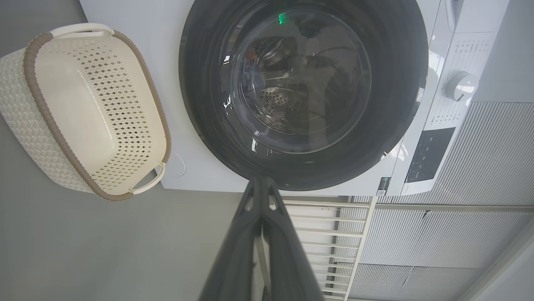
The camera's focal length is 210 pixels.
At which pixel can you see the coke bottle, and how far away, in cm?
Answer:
I can't spot any coke bottle.
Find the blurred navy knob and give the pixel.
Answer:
I don't see a blurred navy knob.
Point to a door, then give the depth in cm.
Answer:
<200, 105>, 42.3 centimetres
